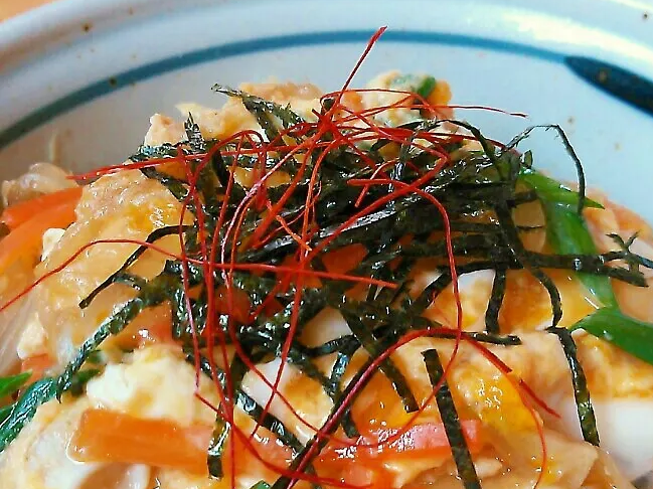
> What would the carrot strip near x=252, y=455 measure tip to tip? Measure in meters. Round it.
0.06 meters
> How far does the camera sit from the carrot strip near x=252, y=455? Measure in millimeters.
210 millimeters
